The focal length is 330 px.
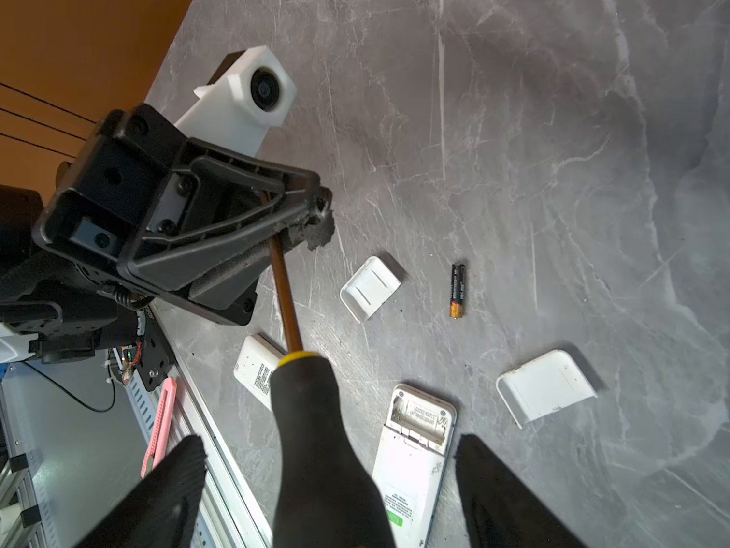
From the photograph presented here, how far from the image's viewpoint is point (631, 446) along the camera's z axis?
0.803 feet

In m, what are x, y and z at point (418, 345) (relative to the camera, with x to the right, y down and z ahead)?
(0.046, 0.061, 0.305)

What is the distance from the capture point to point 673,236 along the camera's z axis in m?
0.242

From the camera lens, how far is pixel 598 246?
258 mm

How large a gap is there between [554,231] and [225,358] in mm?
373

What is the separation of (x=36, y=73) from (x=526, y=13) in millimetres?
653

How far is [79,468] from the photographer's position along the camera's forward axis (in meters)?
0.525

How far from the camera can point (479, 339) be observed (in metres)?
0.285

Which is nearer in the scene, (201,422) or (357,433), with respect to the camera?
(357,433)

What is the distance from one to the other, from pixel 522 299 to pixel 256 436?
313mm

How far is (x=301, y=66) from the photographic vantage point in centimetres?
37.7

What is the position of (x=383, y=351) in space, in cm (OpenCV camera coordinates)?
(1.6, 6.9, 31.8)

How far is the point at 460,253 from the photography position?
0.966 ft

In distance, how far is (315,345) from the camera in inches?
13.70

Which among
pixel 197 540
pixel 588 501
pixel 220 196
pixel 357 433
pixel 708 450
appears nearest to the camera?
pixel 220 196

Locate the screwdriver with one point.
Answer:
(312, 437)

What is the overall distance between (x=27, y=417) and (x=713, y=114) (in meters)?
1.087

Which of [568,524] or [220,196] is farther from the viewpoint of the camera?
[568,524]
